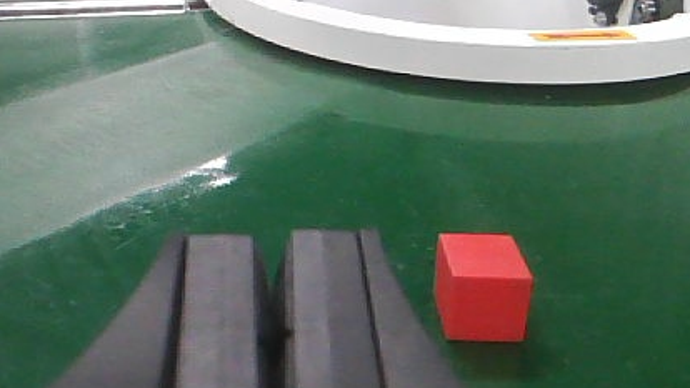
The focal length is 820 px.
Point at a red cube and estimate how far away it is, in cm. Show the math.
Position in the image: (484, 282)
Endpoints: (484, 235), (484, 340)
Size in pixels = 340 - 235 = 105 px
True size ≈ 4.7 cm
Depth = focal length · true size / size in pixels = 820 · 4.7 / 105 = 36.7 cm
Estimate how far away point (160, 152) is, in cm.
54.2
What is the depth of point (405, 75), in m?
0.675
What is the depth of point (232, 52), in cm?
72.4
